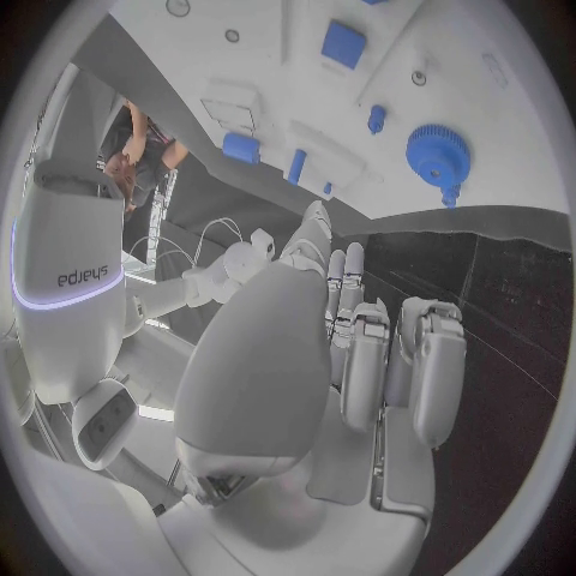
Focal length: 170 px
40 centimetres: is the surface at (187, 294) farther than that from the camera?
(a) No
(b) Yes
(b)

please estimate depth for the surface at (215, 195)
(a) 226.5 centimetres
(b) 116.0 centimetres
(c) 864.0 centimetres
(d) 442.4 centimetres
(b)

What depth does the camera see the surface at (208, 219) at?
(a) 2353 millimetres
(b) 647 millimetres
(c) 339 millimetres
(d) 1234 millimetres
(d)

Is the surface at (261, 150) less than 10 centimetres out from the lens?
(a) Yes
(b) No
(b)

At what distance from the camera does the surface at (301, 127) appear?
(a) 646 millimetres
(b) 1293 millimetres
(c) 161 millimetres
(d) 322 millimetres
(c)

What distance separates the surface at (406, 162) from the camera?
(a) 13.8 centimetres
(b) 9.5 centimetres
(a)

